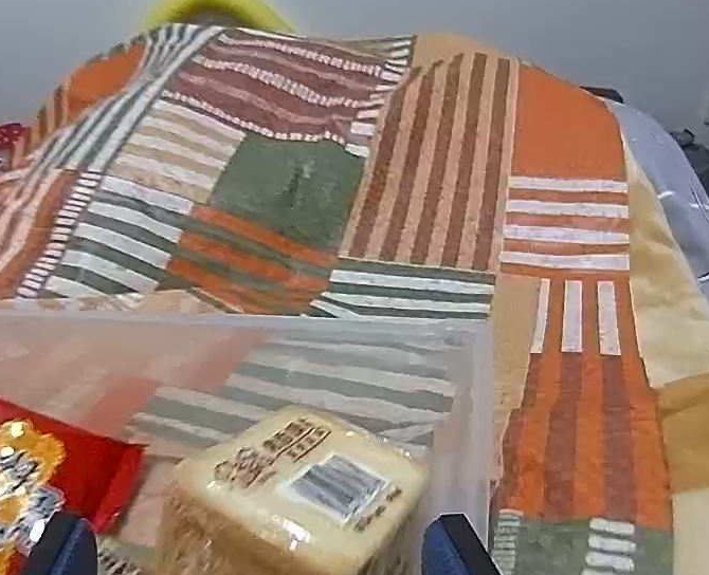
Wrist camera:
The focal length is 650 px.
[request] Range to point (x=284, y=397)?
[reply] ~210 millimetres
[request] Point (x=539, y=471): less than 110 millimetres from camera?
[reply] No
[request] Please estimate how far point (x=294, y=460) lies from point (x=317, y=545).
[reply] ~36 millimetres
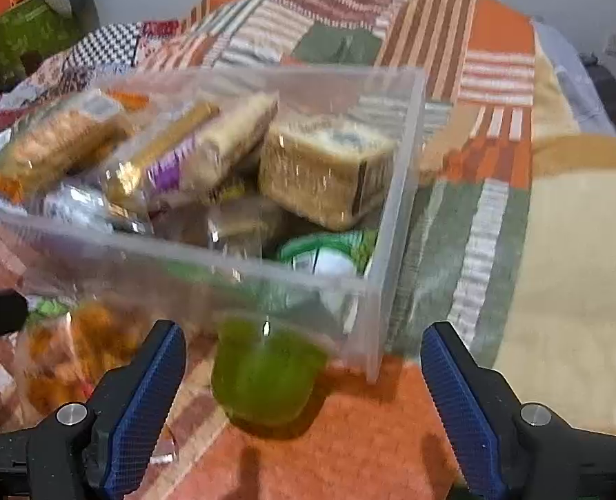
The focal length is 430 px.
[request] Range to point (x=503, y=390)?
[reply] ~83 millimetres
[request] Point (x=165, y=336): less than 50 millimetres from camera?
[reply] No
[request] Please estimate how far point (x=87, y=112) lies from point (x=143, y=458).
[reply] ~219 millimetres
